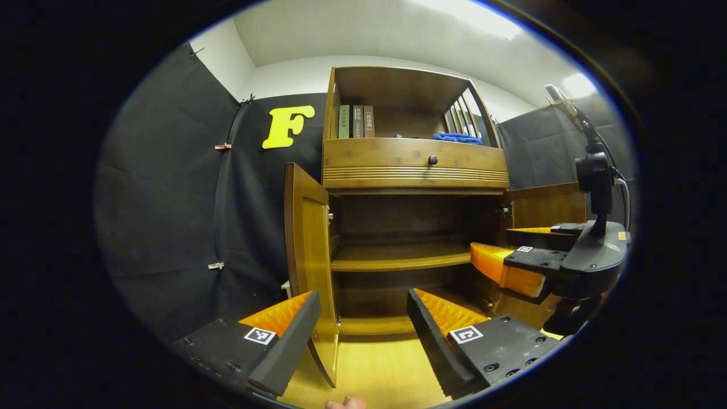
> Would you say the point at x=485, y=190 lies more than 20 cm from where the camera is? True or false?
true
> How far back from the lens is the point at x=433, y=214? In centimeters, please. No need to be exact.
80 cm
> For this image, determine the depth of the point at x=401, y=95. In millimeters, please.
727 mm
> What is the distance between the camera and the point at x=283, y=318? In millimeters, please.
91 mm
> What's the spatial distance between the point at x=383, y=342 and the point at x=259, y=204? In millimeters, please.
920 mm
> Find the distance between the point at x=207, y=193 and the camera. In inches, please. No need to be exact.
27 in
